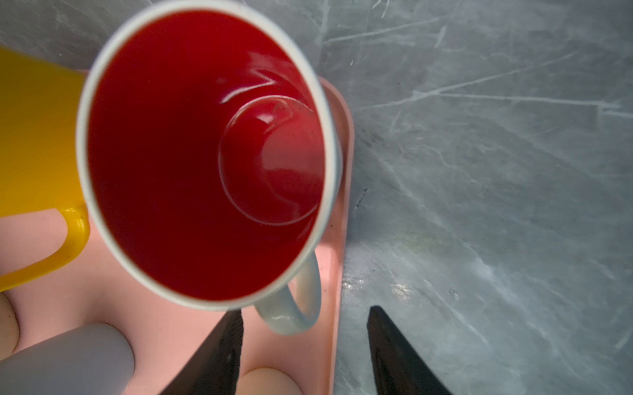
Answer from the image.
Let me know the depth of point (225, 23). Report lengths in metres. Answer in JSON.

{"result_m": 0.063}

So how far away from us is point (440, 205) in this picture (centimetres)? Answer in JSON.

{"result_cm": 13.3}

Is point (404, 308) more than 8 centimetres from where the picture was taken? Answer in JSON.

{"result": true}

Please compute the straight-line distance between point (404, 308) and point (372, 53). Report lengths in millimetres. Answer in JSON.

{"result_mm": 150}

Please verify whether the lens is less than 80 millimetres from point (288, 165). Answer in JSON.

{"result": false}

